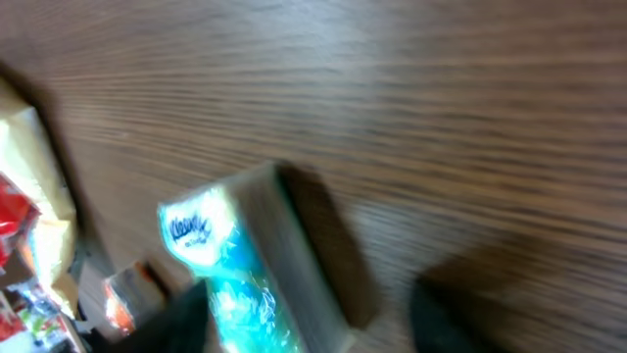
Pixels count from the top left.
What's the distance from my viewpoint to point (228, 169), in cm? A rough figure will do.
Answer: Point (228, 169) has a depth from the camera of 13 centimetres.
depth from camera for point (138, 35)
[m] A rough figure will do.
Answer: From the viewpoint of this photo, point (138, 35) is 0.13 metres away.
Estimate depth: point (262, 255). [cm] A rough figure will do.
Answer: Point (262, 255) sits 10 centimetres from the camera.
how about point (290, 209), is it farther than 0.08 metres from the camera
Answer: Yes.
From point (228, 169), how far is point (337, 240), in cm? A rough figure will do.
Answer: The straight-line distance between point (228, 169) and point (337, 240) is 5 centimetres.
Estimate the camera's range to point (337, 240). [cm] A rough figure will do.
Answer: From the viewpoint of this photo, point (337, 240) is 11 centimetres away.
